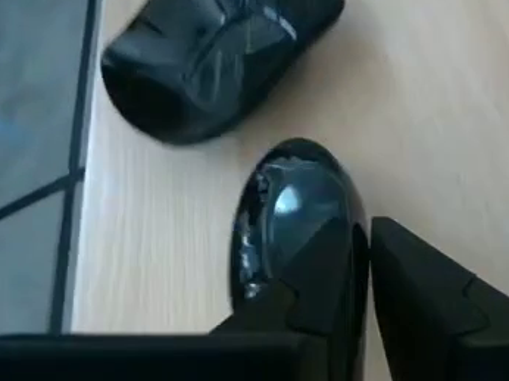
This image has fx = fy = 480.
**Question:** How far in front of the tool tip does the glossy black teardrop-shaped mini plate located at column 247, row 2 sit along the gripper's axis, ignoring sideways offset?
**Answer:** 73mm

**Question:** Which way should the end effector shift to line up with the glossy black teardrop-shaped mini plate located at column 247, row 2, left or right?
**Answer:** Left

